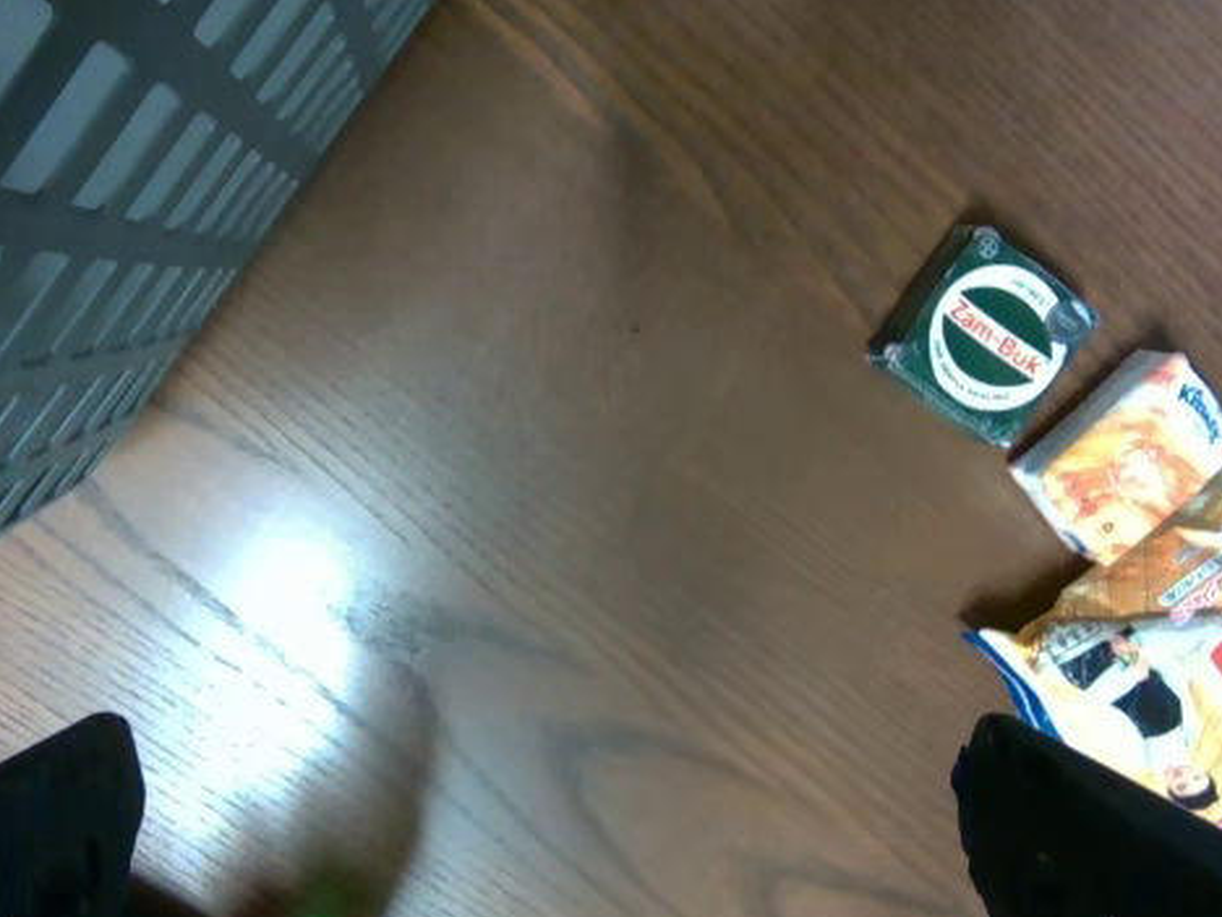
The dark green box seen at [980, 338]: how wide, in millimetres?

65 millimetres.

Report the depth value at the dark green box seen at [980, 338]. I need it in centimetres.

32.7 centimetres.

